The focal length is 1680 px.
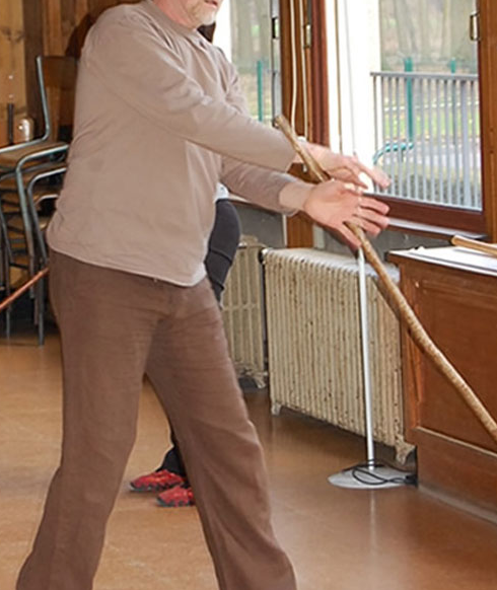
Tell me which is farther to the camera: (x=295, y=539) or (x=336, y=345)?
(x=336, y=345)

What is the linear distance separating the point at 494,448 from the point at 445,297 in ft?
1.57

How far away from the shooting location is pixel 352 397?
18.4 ft

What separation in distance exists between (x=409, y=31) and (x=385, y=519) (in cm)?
185

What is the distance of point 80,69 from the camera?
3.63 meters

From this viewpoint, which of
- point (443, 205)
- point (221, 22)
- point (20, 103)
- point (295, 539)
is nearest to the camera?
point (295, 539)

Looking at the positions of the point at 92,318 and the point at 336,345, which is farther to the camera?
the point at 336,345

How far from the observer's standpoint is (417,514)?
15.8 ft

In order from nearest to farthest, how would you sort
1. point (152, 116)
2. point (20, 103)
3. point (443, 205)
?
point (152, 116) → point (443, 205) → point (20, 103)

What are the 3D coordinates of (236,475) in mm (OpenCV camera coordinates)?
(-26, 402, 3732)

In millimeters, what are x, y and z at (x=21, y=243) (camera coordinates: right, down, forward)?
(-1112, -251, 8198)

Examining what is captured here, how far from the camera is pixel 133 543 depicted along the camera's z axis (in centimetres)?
459

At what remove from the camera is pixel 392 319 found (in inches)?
211

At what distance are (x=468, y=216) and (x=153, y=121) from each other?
7.06 ft

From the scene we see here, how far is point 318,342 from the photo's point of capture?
5.80 metres

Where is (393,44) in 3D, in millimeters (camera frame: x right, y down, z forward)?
(506, -879, 5885)

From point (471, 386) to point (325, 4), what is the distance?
6.50ft

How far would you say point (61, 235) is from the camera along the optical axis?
3.62 metres

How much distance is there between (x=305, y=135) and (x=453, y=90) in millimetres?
1015

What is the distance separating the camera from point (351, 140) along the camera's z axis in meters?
6.24

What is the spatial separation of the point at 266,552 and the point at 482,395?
3.89 feet

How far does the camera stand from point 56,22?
8468mm

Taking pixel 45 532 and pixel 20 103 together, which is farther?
pixel 20 103
